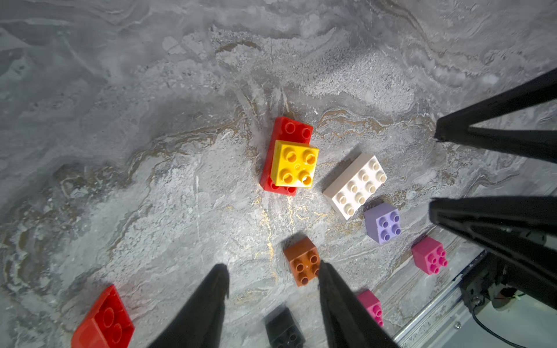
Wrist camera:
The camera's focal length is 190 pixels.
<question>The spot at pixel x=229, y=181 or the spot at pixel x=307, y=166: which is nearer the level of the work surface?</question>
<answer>spot at pixel x=229, y=181</answer>
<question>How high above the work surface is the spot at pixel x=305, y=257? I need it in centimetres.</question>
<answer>1.8</answer>
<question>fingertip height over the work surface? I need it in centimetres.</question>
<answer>9.9</answer>
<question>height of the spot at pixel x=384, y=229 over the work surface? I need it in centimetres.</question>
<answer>1.9</answer>
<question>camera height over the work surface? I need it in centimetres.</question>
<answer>18.1</answer>
